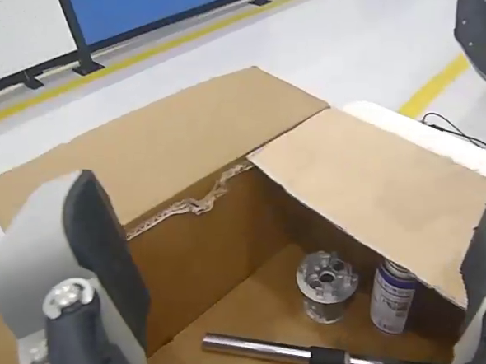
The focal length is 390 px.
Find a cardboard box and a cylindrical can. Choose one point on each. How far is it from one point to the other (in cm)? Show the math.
Cardboard box: at (235, 175), depth ≈ 36.4 cm
Cylindrical can: at (394, 283), depth ≈ 33.5 cm
Gap across the image ≈ 16.7 cm
Depth gap = 36.4 − 33.5 = 2.9 cm
Straight-line distance = √(gap across the image² + depth gap²) = √(16.7² + 2.9²) = 16.9 cm
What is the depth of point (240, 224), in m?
0.400
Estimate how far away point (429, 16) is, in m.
2.858
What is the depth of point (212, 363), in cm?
37.0
